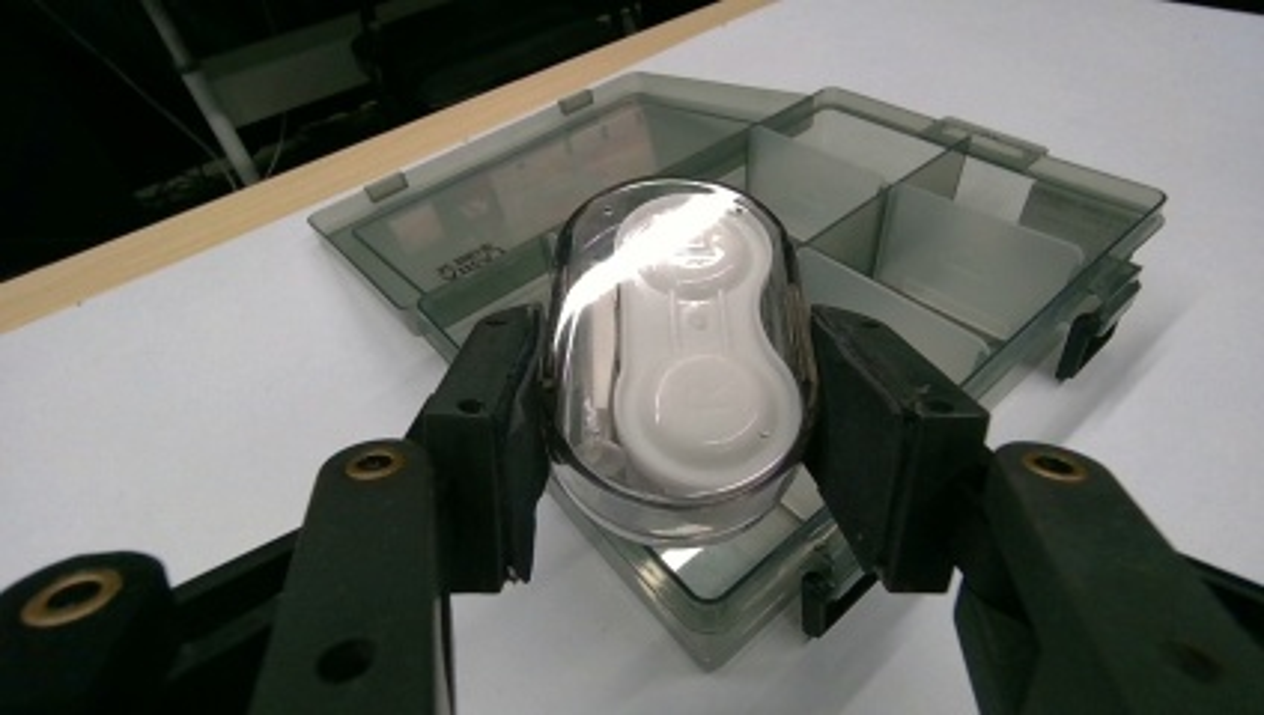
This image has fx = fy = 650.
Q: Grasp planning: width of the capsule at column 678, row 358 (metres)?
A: 0.038 m.
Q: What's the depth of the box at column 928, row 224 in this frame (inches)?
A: 8.2 in.
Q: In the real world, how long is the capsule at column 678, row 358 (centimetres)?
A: 5.6 cm.
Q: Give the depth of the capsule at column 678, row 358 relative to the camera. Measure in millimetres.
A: 87 mm.
